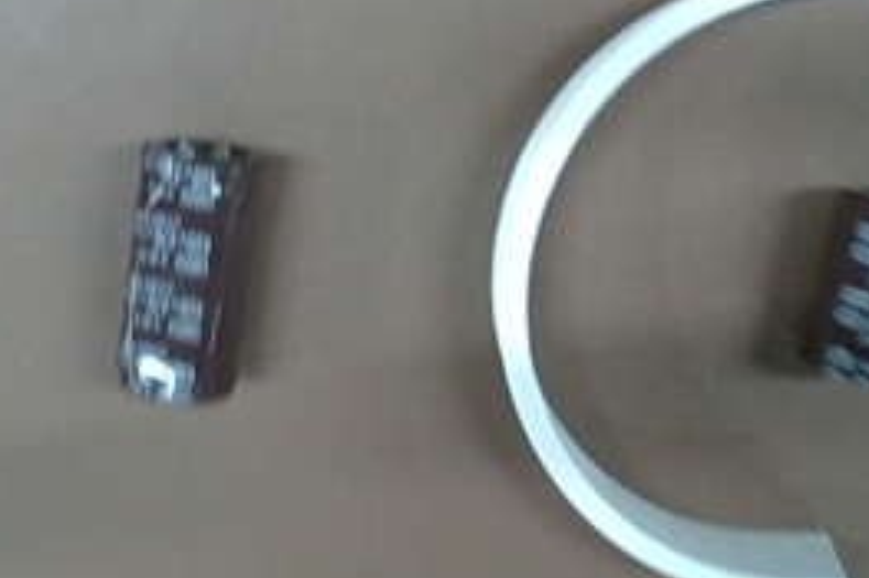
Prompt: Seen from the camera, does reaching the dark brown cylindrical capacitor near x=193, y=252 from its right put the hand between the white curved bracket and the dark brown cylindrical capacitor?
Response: Yes.

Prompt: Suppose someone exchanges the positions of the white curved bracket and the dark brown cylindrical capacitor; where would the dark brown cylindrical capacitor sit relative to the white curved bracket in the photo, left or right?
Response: Right.

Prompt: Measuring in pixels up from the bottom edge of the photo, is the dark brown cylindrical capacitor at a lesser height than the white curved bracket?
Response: No.

